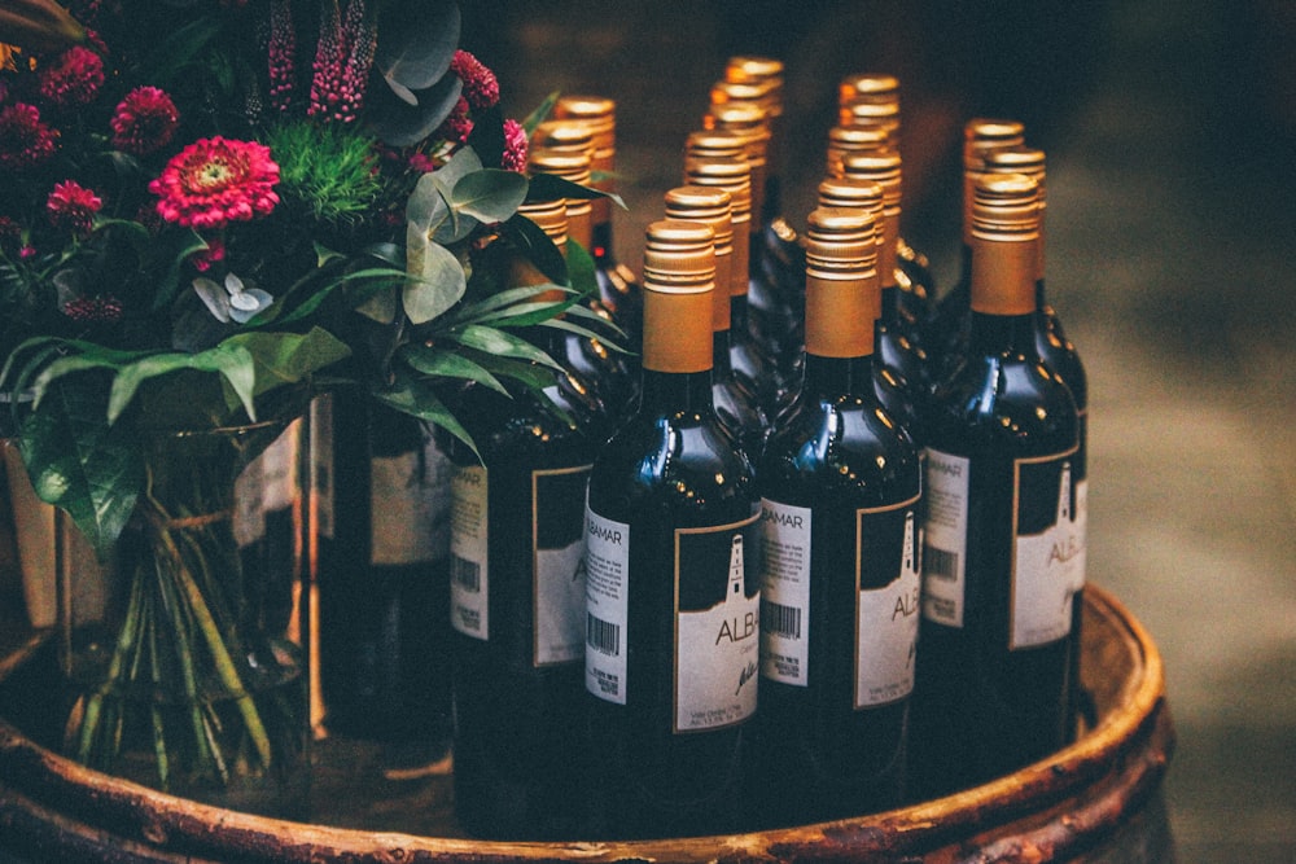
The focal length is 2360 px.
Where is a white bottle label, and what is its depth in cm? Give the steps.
Pixel: (716, 627)
Edge pixels: (713, 728), (721, 526)
Span in pixels = sqrt((721 - 713)**2 + (728 - 526)**2) = 202 px
Actual span ~ 8.7 cm
Distance = focal length * actual span / span in pixels = 2360 * 8.7 / 202 = 101.6 cm
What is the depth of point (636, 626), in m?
1.02
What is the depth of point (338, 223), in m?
0.98
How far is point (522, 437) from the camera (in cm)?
106.4
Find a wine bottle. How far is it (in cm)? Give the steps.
Pixel: (521, 596)
Edge pixels: (516, 834), (532, 207)
Span in pixels = sqrt((532 - 516)**2 + (834 - 207)**2) = 627 px
Actual span ~ 28.8 cm
Distance = focal length * actual span / span in pixels = 2360 * 28.8 / 627 = 108.4 cm
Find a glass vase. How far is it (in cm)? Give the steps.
Pixel: (196, 643)
Edge pixels: (188, 433), (208, 802)
Span in pixels = sqrt((208 - 188)**2 + (802 - 433)**2) = 370 px
Actual span ~ 16.5 cm
Distance = focal length * actual span / span in pixels = 2360 * 16.5 / 370 = 105.2 cm
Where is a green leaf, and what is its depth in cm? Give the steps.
Pixel: (83, 461)
Edge pixels: (52, 387), (114, 542)
Span in pixels = sqrt((114 - 52)**2 + (542 - 387)**2) = 167 px
Actual span ~ 6.9 cm
Distance = focal length * actual span / span in pixels = 2360 * 6.9 / 167 = 97.5 cm
